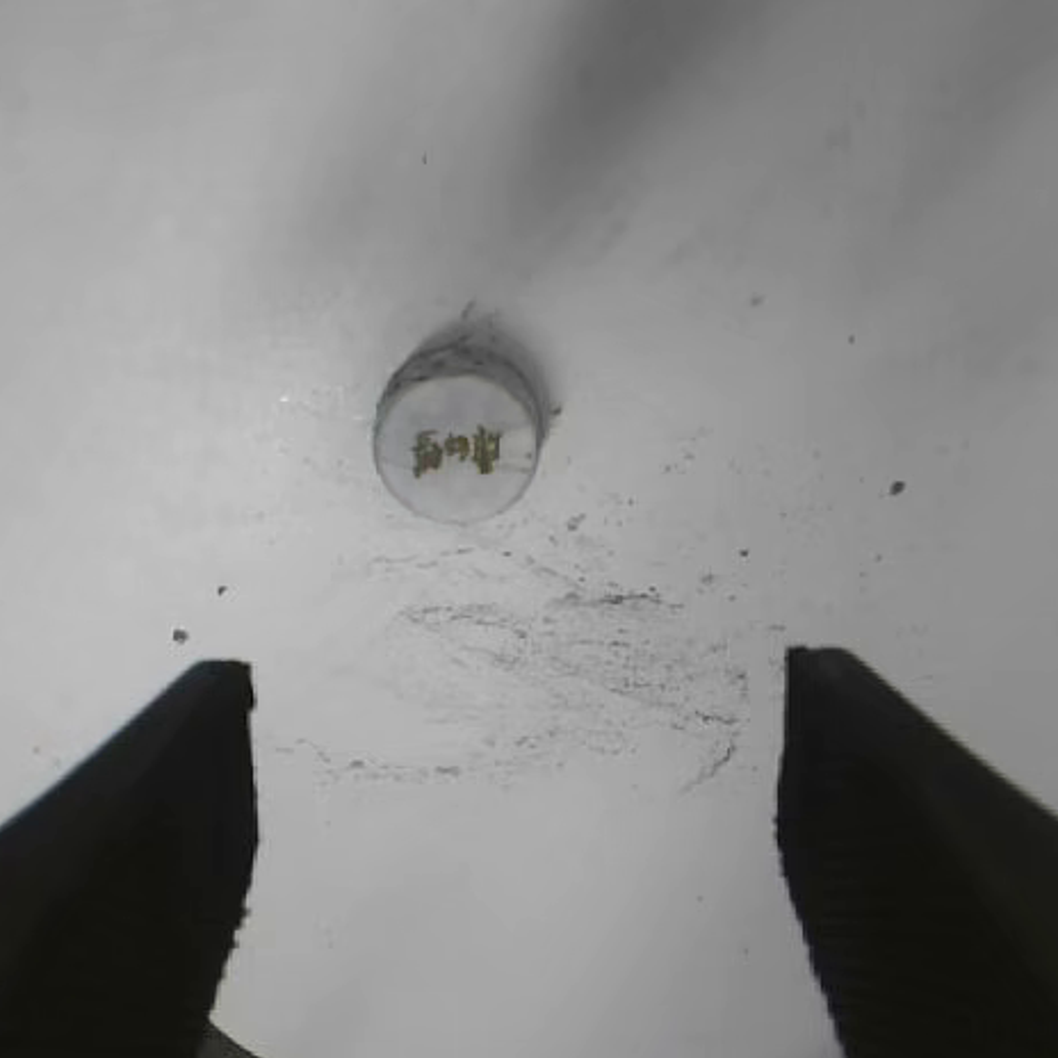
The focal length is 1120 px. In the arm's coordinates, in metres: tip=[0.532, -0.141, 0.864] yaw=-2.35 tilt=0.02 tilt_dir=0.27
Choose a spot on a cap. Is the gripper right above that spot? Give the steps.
Cap: pixel (459, 445)
Where the gripper would land: (526, 468)
Gap right in the image: about -0.011 m
Gap up in the image: about 0.004 m
Image right, in the arm's axes = (cos(yaw), sin(yaw)) = (cos(-2.35), sin(-2.35)) = (-0.703, -0.711)
Image up, in the arm's axes = (-sin(yaw), cos(yaw)) = (0.711, -0.703)
Move = gap right * image right + gap up * image up = -0.011 * (-0.703, -0.711) + 0.004 * (0.711, -0.703) = (0.011, 0.005) m
Target = tip + move = (0.532, -0.141) + (0.011, 0.005) = (0.543, -0.136) m
Length of the move = sqrt(0.011^2 + 0.005^2) = 0.012 m
Lined up (within 0.02 m)? 0.012 < 0.02, so yes
